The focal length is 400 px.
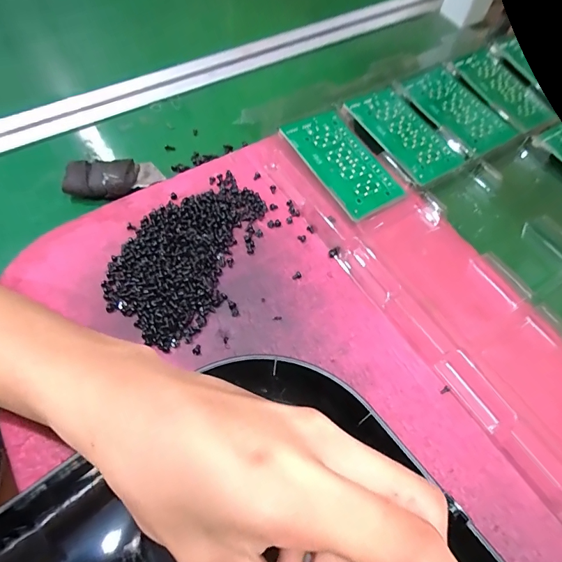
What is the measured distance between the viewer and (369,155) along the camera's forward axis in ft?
1.106

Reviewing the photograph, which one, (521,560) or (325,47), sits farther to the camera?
(325,47)

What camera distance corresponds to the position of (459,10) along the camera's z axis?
0.458 m

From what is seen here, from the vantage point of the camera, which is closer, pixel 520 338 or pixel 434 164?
pixel 520 338

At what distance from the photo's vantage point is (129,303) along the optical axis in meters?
0.263

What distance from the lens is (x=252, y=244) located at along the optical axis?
0.972 feet

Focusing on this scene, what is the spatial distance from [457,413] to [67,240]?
11.37 inches

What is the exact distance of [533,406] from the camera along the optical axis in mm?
254

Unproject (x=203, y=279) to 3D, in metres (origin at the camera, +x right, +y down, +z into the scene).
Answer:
(-0.053, -0.001, 0.273)

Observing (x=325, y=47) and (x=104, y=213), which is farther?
(x=325, y=47)

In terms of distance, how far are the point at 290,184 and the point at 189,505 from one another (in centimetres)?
24.8

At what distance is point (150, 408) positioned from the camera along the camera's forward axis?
0.150 metres

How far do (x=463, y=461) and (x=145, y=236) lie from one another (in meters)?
0.251

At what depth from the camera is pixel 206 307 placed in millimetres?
267

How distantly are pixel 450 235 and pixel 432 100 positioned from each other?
0.145 metres

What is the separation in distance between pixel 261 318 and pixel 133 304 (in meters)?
0.085

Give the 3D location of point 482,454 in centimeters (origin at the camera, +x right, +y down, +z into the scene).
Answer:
(12.0, 10.3, 23.6)

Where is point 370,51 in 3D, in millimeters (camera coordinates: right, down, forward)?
(101, -258, 448)

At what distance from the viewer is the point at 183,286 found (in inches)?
10.46

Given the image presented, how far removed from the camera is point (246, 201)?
31.0 centimetres

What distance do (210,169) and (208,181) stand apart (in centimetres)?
1.4

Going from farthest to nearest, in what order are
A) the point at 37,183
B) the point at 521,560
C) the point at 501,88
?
the point at 501,88, the point at 37,183, the point at 521,560

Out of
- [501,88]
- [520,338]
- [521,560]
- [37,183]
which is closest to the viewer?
[521,560]
